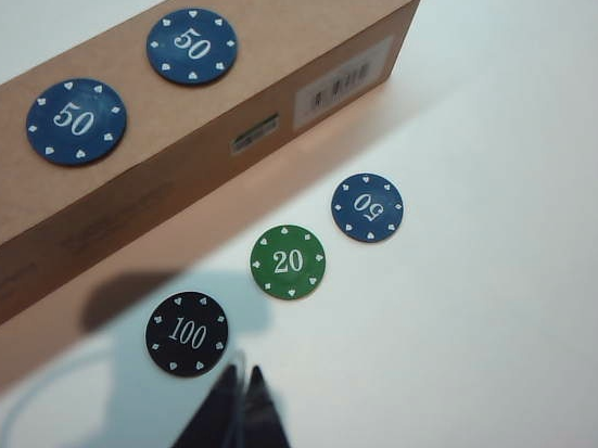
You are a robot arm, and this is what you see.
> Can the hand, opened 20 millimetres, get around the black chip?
No.
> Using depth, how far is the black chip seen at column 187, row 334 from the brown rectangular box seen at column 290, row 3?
164 millimetres.
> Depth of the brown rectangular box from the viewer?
227 millimetres.
